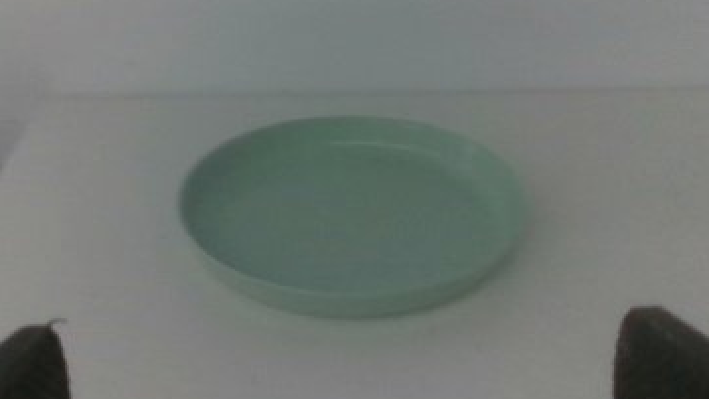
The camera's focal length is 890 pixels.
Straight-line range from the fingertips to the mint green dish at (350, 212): 14.5 in.
